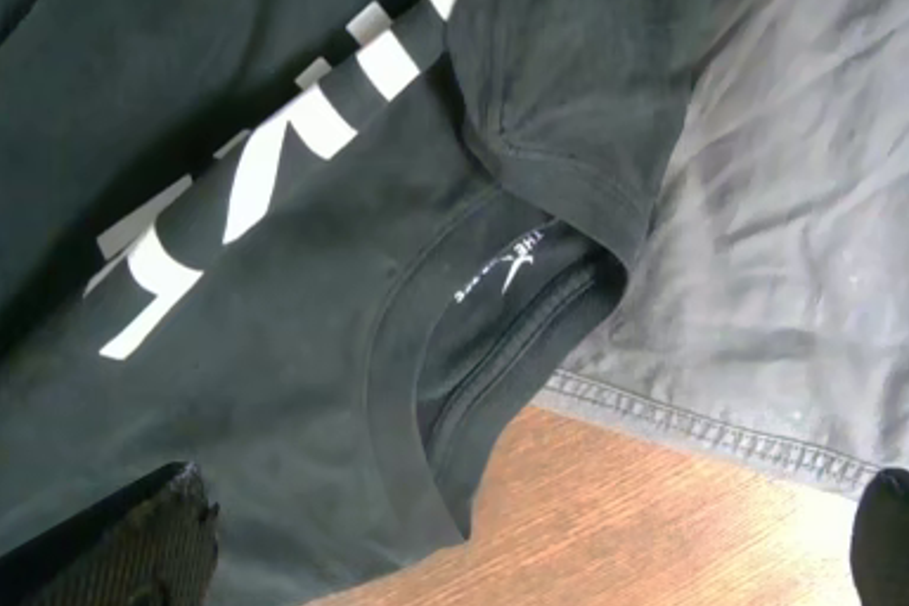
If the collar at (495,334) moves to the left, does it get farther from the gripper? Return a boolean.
true

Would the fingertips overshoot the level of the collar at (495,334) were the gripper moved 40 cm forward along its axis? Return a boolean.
true

